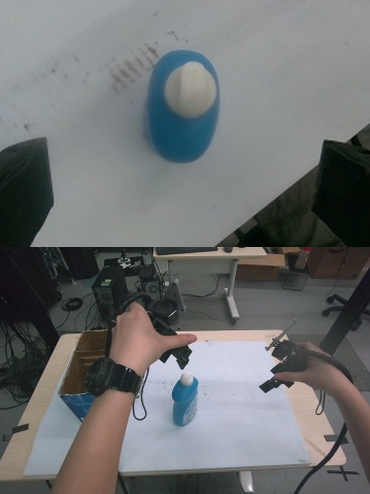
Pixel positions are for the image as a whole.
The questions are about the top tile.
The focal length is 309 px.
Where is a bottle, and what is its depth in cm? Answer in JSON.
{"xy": [183, 107], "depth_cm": 19.2}
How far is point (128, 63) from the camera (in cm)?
38.2
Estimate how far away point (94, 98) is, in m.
0.38
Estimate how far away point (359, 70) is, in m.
0.40
